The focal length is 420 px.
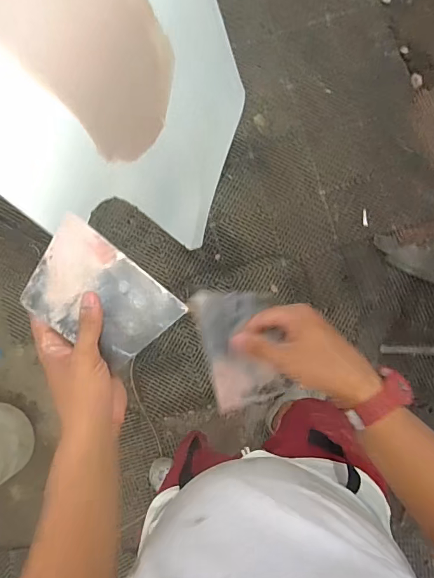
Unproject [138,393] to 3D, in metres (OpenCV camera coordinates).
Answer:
(-0.272, 0.375, 1.446)

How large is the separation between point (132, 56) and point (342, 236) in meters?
1.026

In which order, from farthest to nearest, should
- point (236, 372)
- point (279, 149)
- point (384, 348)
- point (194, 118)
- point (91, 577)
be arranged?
point (279, 149) → point (384, 348) → point (194, 118) → point (236, 372) → point (91, 577)

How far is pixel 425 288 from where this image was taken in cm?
145.4

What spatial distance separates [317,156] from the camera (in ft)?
5.056

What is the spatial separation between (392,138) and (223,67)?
85.2 cm

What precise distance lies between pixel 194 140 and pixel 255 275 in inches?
25.41

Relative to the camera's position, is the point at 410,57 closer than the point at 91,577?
No

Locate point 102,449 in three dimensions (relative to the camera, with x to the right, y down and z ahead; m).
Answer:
(-0.107, 0.154, 0.387)

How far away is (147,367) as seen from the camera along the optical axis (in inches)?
57.45

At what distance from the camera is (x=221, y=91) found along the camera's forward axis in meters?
0.954

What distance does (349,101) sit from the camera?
5.056 feet

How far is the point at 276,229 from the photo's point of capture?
4.914 ft

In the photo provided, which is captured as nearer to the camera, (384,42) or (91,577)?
(91,577)

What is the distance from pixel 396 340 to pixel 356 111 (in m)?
0.824

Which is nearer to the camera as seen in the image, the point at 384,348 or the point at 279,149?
the point at 384,348

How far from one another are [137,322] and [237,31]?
1514 mm

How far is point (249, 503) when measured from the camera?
1.256 feet

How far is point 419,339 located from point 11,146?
135.2cm

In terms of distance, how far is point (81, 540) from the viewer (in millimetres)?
359

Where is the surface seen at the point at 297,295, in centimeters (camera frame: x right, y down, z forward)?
(28.5, 3.1, 145.4)

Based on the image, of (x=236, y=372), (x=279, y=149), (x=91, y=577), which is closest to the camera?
(x=91, y=577)

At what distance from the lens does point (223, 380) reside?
1.649 ft
